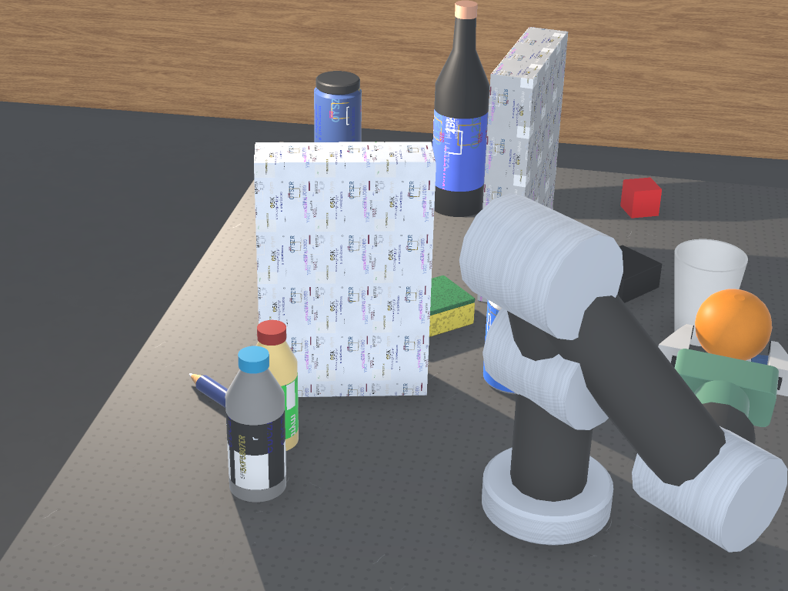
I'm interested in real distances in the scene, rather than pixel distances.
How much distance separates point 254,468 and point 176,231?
237.8 cm

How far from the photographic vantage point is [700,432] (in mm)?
1245

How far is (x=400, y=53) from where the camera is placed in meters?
4.187

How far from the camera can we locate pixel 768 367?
55.25 inches

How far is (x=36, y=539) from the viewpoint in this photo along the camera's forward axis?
130.9 cm

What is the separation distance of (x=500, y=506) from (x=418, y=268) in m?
0.284

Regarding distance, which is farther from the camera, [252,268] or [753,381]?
[252,268]

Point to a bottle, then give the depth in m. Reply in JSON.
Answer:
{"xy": [461, 121], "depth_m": 1.881}

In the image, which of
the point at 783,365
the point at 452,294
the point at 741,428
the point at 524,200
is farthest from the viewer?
the point at 452,294

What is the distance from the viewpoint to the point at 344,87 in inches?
78.87

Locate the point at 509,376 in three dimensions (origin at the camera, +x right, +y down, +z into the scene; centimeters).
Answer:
(10.8, 7.6, 127.8)

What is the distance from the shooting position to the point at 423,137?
4268 mm

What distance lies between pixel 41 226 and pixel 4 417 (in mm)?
914

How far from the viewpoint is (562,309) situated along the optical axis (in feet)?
3.827

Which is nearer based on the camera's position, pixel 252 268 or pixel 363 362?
pixel 363 362

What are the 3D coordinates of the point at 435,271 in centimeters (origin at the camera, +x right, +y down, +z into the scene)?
(5.6, -3.2, 180.6)

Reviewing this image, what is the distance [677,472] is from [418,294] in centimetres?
36.4

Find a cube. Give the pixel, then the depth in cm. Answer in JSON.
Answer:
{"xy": [641, 197], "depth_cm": 194.8}

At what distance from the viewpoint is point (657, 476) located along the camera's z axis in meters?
1.282
